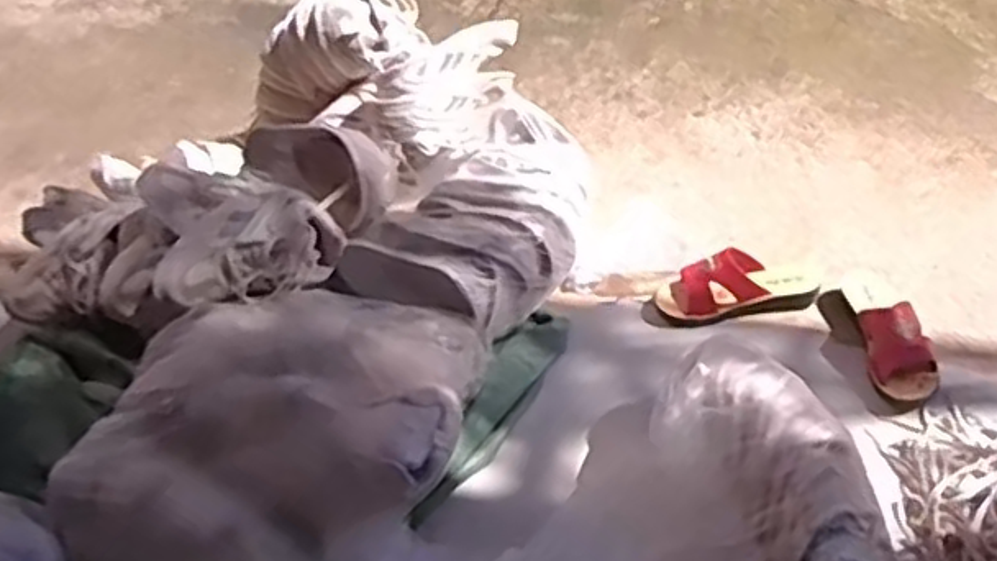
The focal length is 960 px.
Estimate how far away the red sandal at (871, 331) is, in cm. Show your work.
Opposite edges: (840, 279), (932, 397)
Actual span ≈ 19.9 cm
Apparent span = √((932 - 840)² + (397 - 279)²) = 150 px
Depth = focal length · actual span / apparent span = 960 · 19.9 / 150 = 127.4 cm
